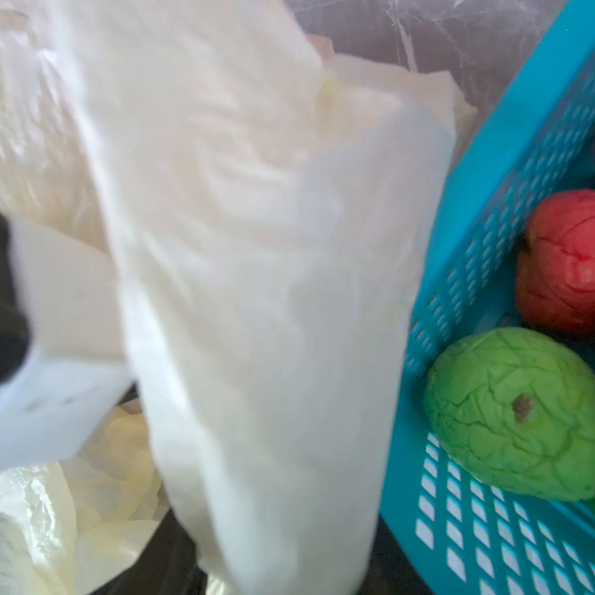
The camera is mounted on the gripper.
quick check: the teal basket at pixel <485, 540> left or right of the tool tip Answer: Right.
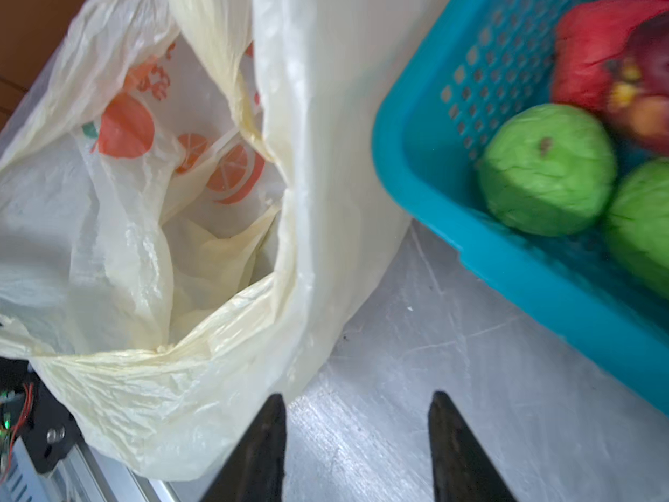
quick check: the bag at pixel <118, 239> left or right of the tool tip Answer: Left.
